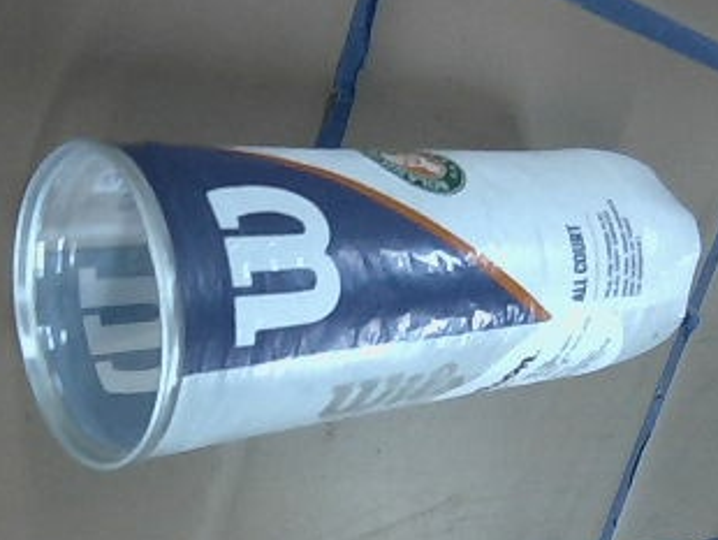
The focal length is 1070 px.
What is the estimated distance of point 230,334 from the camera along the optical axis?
198 mm

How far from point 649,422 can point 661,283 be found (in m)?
0.15

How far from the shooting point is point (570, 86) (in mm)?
336

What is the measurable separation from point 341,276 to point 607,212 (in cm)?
9.4

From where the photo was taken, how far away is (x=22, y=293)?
22.4 cm

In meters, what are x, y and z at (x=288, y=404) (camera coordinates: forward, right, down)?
(0.217, -0.014, 0.027)

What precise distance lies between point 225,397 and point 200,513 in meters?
0.09

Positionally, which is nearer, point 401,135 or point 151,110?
point 151,110

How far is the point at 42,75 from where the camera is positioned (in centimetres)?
22.2

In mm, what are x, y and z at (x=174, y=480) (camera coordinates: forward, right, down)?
(274, -48, 55)

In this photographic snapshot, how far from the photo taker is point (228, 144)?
258mm

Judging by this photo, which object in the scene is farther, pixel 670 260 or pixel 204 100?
pixel 670 260

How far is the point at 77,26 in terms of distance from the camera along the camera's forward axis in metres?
0.23

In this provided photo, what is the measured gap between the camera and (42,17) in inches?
8.63

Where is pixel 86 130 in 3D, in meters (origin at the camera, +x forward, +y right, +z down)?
(0.232, -0.058, -0.030)

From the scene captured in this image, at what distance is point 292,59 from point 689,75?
17.1 centimetres

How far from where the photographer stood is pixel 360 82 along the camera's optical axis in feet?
0.92

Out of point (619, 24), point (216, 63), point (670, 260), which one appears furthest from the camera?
point (619, 24)

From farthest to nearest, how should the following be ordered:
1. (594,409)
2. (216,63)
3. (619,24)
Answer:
(594,409)
(619,24)
(216,63)

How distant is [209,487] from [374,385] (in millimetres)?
75

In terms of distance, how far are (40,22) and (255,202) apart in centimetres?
5.9

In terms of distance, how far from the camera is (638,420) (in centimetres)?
42.5

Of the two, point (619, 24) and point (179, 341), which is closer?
point (179, 341)
